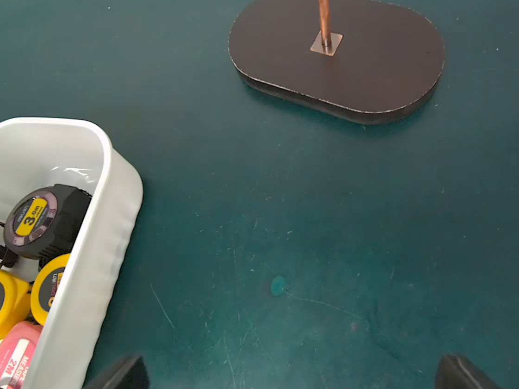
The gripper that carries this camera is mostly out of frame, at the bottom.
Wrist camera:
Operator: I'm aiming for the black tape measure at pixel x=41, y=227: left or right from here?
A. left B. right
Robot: A
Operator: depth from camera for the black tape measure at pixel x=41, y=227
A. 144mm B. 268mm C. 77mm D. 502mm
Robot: B
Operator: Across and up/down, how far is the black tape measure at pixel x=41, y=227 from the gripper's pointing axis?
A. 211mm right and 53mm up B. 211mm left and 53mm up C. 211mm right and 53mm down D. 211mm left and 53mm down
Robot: D
